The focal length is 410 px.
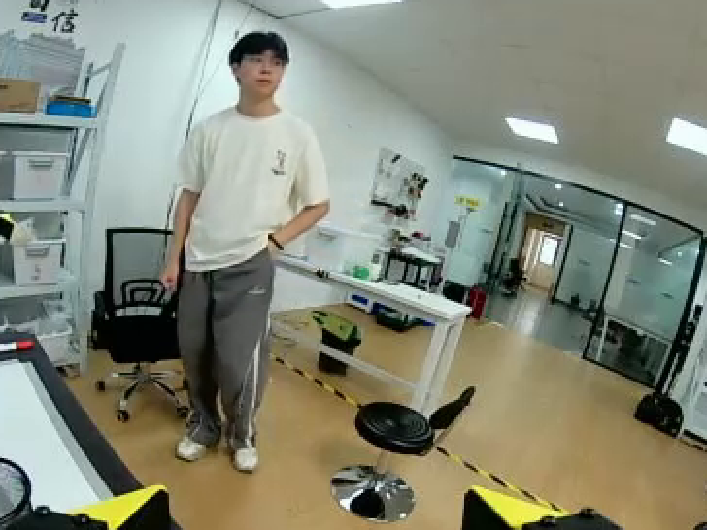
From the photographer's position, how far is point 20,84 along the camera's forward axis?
132.4 cm

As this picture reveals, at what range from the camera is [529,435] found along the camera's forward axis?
244.0 cm

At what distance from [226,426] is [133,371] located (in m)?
0.716

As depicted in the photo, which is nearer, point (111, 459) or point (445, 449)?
point (111, 459)

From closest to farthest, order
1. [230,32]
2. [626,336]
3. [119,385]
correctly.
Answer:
[119,385]
[230,32]
[626,336]

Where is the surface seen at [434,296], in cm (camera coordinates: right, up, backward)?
(45.1, -16.4, -225.8)

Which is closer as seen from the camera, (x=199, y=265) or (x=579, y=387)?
(x=199, y=265)

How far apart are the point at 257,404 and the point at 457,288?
4524 mm

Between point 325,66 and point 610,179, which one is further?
point 610,179

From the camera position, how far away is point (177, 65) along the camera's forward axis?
2.296m

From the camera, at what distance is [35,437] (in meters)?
0.376

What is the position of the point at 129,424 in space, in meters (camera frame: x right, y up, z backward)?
(-1.036, -0.705, -1.578)

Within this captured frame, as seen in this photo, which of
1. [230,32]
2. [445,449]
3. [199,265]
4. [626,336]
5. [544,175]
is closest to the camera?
[199,265]

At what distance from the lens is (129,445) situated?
1437 mm

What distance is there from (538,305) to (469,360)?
2.626m

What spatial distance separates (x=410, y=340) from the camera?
12.949 ft

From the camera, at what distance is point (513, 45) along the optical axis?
8.997 feet

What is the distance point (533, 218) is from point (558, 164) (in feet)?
3.153

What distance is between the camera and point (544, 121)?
4157 millimetres

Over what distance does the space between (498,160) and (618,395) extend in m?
3.725

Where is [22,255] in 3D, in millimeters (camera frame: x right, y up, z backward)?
(-1535, 132, -1472)

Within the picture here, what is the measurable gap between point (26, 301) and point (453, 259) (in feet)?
17.810

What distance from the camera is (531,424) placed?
8.664ft
